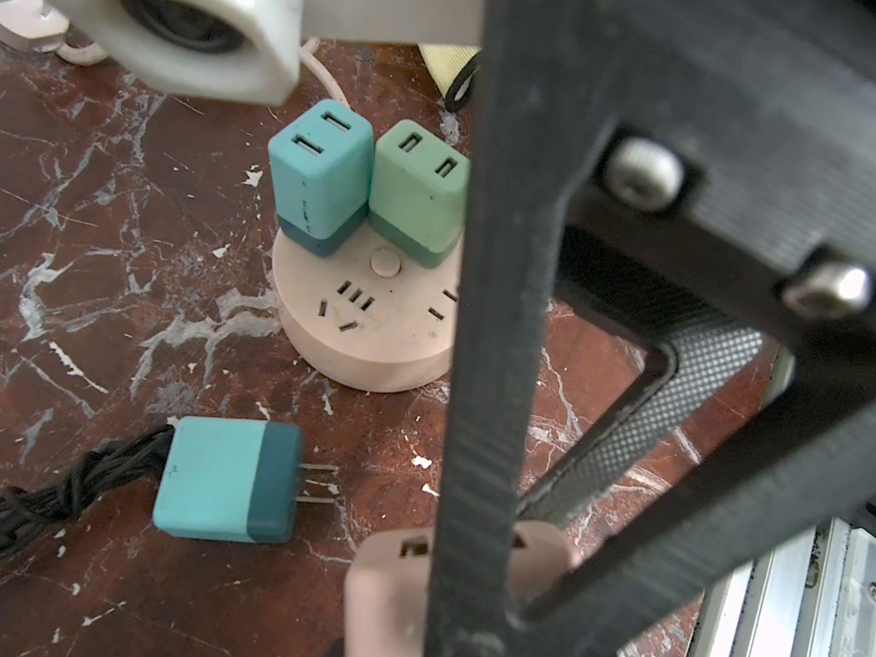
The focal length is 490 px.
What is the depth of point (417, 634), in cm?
7.5
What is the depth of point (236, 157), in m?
0.27
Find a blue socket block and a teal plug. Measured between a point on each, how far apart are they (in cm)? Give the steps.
Blue socket block: pixel (323, 148), depth ≈ 19.2 cm
Teal plug: pixel (420, 169), depth ≈ 20.1 cm
Difference across the image ≈ 3.7 cm
Depth difference = 20.1 - 19.2 = 0.9 cm
Distance = √(difference across the image² + depth difference²) = √(3.7² + 0.9²) = 3.8 cm
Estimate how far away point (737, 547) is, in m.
0.06
